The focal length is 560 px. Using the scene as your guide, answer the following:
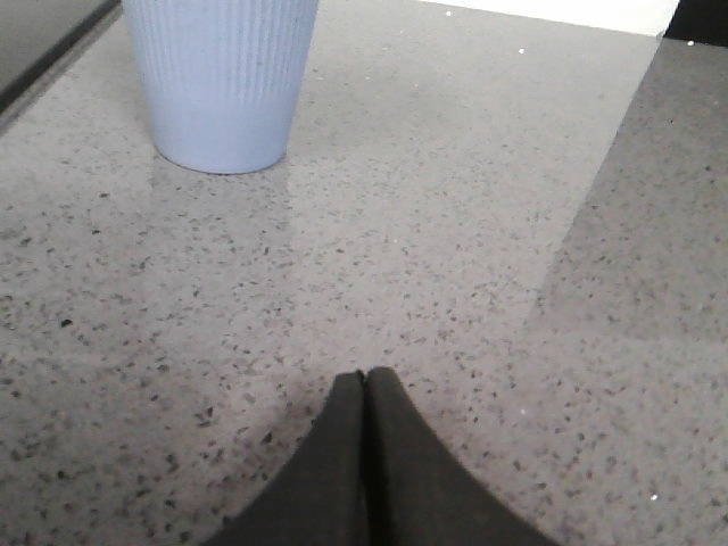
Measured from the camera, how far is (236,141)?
224 millimetres

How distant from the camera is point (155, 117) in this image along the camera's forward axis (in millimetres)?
225

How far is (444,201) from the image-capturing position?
245 mm

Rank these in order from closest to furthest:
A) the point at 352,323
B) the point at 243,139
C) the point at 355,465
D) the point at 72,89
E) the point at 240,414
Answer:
the point at 355,465
the point at 240,414
the point at 352,323
the point at 243,139
the point at 72,89

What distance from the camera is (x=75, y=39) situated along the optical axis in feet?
1.024

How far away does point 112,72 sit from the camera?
0.289m

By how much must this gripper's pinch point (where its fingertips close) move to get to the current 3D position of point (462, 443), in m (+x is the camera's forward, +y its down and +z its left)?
(0.032, 0.017, -0.024)

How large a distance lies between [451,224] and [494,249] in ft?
0.070

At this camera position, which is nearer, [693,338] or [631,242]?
[693,338]

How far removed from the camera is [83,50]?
11.98 inches

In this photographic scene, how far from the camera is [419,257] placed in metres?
0.210

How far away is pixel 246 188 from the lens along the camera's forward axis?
0.227 metres

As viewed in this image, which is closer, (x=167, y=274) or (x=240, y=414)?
(x=240, y=414)

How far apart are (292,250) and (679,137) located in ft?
0.939

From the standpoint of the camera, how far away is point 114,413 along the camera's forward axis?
138 millimetres

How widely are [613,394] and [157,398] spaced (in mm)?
133

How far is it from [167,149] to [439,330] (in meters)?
0.137

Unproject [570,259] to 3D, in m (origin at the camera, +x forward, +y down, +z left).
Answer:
(0.227, -0.001, -0.082)

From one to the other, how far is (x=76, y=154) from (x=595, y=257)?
0.214 m

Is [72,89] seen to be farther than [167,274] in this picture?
Yes

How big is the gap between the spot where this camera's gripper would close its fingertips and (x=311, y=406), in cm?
3.6

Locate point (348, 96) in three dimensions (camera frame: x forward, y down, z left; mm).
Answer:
(320, -95, 11)

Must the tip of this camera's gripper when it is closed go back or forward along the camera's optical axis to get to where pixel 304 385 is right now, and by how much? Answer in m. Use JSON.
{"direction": "forward", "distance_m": 0.037}

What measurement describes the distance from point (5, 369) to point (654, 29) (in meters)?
0.632

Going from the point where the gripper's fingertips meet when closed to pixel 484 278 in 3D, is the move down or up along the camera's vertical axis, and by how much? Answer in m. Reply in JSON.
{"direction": "up", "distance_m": 0.026}

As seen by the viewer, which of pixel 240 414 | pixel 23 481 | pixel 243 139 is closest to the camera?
pixel 23 481

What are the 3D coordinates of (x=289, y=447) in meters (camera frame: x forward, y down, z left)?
(0.139, 0.046, 0.020)
